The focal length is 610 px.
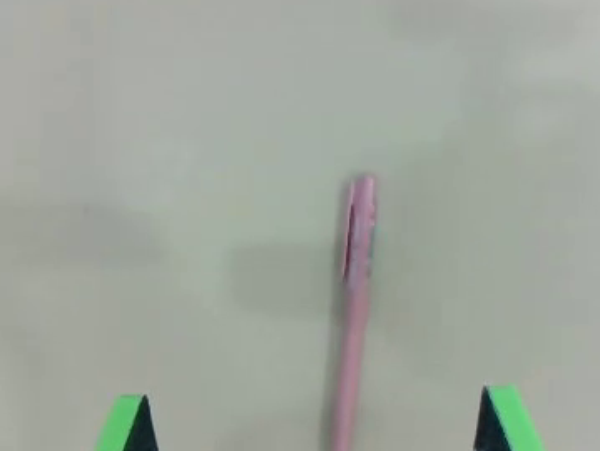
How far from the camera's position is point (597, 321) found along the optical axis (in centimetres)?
26.3

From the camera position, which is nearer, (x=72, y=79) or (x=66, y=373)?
(x=72, y=79)

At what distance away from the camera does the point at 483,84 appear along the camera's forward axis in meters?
0.245

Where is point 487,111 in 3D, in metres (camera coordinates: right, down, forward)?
(0.079, -0.049, 0.247)

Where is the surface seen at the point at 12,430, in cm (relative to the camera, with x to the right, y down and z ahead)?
(-15.0, 10.6, 28.1)

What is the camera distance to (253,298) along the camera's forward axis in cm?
26.4

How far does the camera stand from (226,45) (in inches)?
9.65

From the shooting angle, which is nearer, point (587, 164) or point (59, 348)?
point (587, 164)

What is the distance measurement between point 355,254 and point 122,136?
112mm

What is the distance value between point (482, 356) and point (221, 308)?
121 mm

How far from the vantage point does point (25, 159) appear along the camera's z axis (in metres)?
0.255

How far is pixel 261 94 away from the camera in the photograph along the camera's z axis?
248mm

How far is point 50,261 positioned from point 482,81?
8.16 inches

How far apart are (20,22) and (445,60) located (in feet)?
0.616

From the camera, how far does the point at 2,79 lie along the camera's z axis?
0.249 meters

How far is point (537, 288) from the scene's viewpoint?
0.854 feet

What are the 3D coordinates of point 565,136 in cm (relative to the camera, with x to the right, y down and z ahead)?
(11.6, -4.0, 24.8)

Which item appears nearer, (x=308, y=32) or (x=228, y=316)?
(x=308, y=32)

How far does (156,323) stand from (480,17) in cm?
19.5

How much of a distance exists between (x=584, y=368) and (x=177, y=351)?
0.194m

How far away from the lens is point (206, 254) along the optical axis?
0.261 meters
